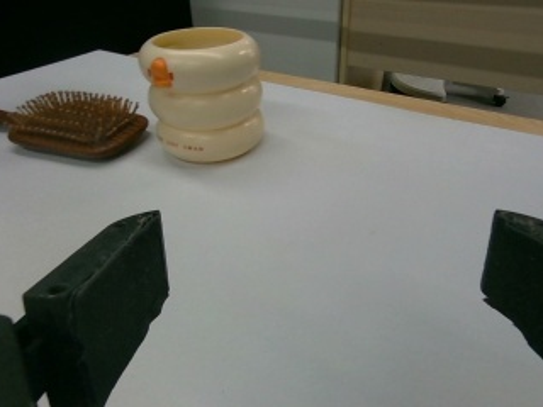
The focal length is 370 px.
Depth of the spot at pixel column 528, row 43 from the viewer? ~111.8 cm.
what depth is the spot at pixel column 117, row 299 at ~7.4 cm.
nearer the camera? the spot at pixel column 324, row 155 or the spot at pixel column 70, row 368 The spot at pixel column 70, row 368.
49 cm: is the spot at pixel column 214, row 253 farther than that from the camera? No.
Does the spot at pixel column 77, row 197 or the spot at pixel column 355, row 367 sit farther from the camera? The spot at pixel column 77, row 197.
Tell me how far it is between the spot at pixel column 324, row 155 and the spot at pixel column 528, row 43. ~118.2 cm.
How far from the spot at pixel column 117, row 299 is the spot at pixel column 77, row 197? ~26.8 cm.
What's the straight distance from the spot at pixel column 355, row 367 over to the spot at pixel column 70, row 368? ~14.9 cm.
